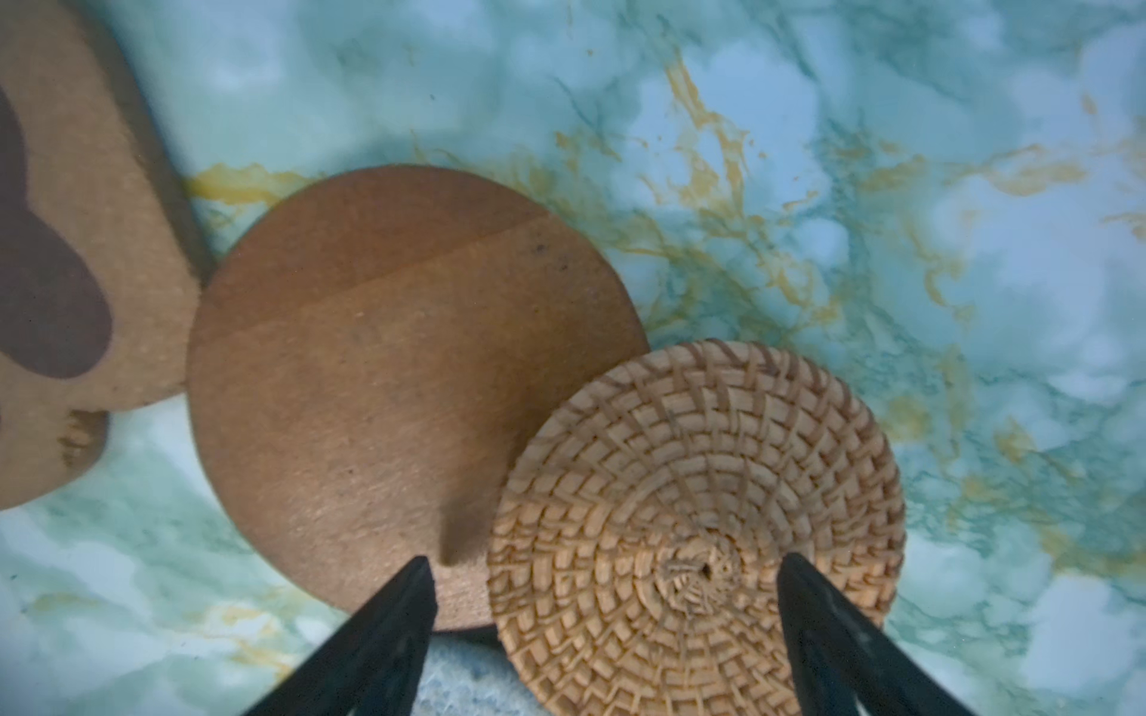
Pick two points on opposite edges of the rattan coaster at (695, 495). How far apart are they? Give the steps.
Real span ≈ 10.3 cm
Opposite edges: (493, 527), (904, 527)
Apparent span = 904 - 493 = 411 px
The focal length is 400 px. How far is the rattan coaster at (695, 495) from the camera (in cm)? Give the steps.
Distance from the camera = focal length · real span / apparent span = 400 · 10.3 / 411 = 10.0 cm
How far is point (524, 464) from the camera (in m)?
0.092
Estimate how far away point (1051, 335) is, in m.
0.113
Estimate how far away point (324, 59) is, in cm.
9.1
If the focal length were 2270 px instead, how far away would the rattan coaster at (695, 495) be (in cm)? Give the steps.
Distance from the camera = focal length · real span / apparent span = 2270 · 10.3 / 411 = 56.9 cm
